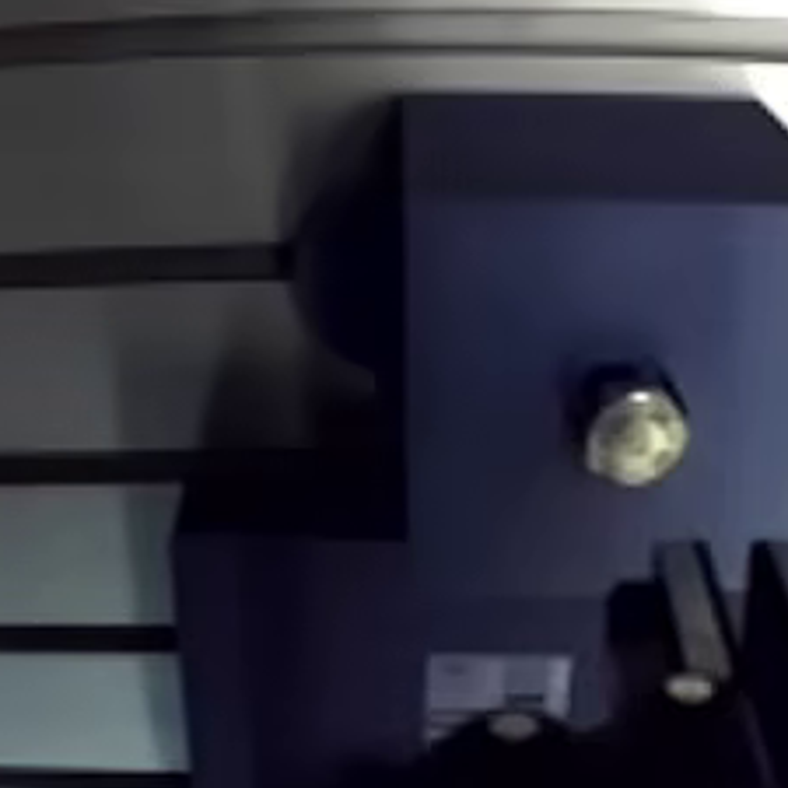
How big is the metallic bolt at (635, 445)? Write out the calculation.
True size: about 1.8 cm
Opposite edges: (635, 379), (635, 485)
Size in the image = 485 - 379 = 106 px
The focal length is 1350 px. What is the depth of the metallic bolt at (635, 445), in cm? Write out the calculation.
Depth = focal length * true size / size in the image = 1350 * 1.8 / 106 = 22.9 cm
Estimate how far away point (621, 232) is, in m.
0.211
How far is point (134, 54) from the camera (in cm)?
26.2
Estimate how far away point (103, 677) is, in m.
0.336
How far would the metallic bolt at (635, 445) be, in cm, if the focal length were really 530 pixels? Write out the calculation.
Depth = focal length * true size / size in the image = 530 * 1.8 / 106 = 9.0 cm
